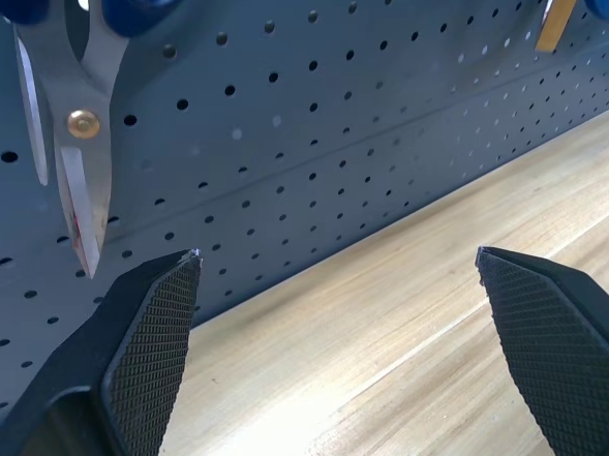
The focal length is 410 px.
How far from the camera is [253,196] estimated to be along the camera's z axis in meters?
0.237

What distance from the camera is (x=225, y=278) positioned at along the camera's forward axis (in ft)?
0.893

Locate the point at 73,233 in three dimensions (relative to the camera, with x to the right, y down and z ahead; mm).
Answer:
(-94, 2, 165)

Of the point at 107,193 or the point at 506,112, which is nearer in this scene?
the point at 107,193

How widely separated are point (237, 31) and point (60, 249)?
12.9 cm

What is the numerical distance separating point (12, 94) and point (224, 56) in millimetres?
80

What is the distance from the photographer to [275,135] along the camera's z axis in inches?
8.50

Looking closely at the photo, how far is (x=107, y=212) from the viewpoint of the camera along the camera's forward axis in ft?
0.521

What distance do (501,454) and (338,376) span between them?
100 mm

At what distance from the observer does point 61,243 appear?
190mm

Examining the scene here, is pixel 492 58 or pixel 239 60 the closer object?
pixel 239 60

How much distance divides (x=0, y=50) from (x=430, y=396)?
0.871 ft

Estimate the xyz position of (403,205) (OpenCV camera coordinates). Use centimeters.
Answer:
(8.2, -1.9, 33.5)

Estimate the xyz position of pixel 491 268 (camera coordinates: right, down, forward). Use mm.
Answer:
(46, 10, 100)

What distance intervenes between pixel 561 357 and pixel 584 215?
347 millimetres

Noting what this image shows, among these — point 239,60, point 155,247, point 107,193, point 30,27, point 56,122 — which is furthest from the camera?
point 155,247

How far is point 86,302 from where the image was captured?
0.729ft

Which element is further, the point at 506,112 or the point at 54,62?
the point at 506,112

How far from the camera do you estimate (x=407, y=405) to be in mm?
244

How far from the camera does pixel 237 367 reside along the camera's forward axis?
0.264 meters

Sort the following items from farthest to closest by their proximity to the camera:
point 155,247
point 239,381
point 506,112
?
point 506,112 → point 239,381 → point 155,247

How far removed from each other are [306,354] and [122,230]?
5.49 inches

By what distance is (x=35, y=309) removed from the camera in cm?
20.8
